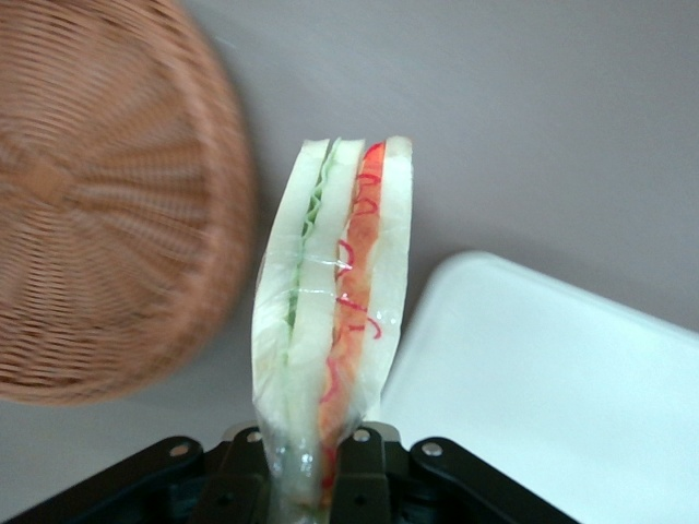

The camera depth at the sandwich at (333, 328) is 13 centimetres.
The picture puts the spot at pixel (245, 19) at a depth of 27 centimetres.
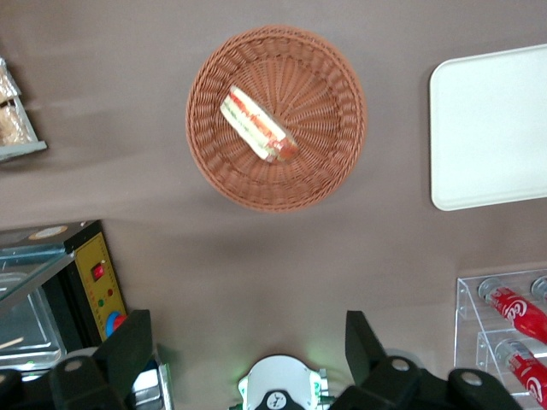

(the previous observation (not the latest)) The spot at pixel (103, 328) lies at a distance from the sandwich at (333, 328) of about 26 centimetres.
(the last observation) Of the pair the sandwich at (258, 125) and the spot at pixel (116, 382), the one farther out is the sandwich at (258, 125).
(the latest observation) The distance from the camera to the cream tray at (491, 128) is 59 centimetres.
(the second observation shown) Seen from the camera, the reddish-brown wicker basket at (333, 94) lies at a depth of 56 centimetres.
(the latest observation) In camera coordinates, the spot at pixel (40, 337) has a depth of 61 centimetres.
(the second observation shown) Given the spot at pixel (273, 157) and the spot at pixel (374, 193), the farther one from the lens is the spot at pixel (374, 193).
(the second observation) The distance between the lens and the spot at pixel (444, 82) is 56 centimetres.
